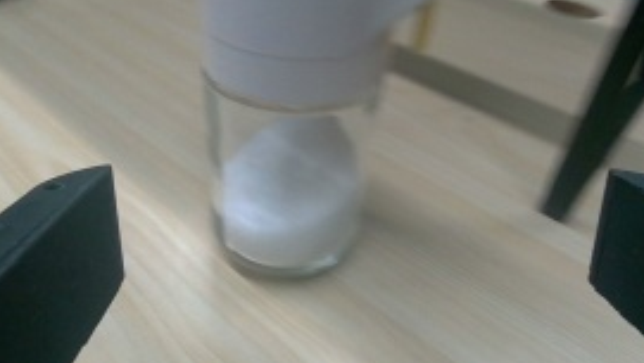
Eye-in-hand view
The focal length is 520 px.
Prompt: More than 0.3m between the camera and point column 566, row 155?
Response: no

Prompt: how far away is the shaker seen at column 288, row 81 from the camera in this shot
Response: 0.151m

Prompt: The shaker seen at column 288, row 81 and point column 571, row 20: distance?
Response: 0.414m

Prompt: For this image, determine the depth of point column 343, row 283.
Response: 0.208m

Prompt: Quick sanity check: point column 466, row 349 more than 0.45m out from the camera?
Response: no

